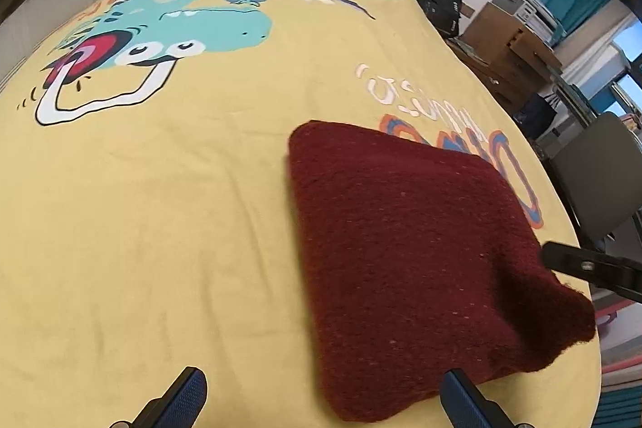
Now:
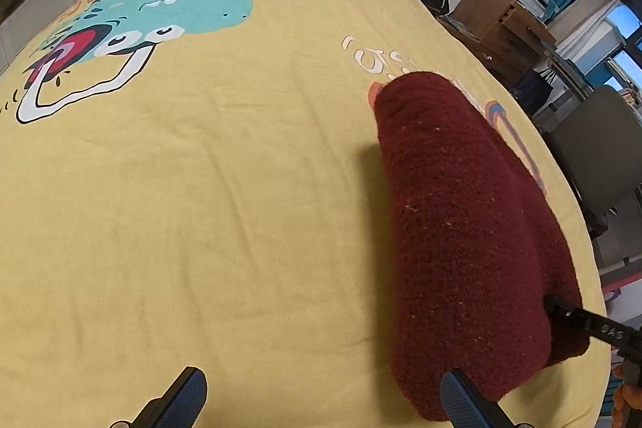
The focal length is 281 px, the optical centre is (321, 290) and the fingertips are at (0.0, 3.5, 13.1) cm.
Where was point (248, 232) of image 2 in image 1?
[265, 258]
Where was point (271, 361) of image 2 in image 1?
[282, 377]
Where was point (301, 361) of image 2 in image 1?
[308, 377]
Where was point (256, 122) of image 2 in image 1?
[274, 151]
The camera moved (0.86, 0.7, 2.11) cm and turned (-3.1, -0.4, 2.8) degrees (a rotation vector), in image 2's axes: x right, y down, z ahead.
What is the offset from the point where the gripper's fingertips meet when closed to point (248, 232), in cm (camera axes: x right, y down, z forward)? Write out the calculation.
In image 1: (265, 258)
Lens distortion: too large to triangulate
Depth by eye ≈ 19.0 cm
Right of the camera ≈ -5.2 cm
Down from the camera ≈ -4.1 cm
Offset = (right, down, depth) - fingertips = (-5.2, -4.1, 19.0) - (0.0, 3.5, 13.1) = (-5.2, -7.6, 5.9) cm
Between the fingers? no
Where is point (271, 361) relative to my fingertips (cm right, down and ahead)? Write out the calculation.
In image 1: (282, 377)
Lens distortion: small
With the camera's turn undone = (282, 377) rotated by (3.1, 0.4, -2.8) degrees = (288, 362)
Parallax in x = 288 - 271 = 17 px
Pixels from centre = 288 - 321 = -33 px
Depth = (focal length · move right - pixels from centre · move ahead) / parallax = (281 · 0.86 - (-33) · 2.11) / 17 = (241.66 - (-69.63)) / 17 = 311.29 / 17 = 18.3 cm
Right of the camera ≈ -3.4 cm
Down from the camera ≈ 4.8 cm
Offset = (right, down, depth) - fingertips = (-3.4, 4.8, 18.3) - (0.0, 3.5, 13.1) = (-3.4, 1.3, 5.2) cm
Between the fingers? no
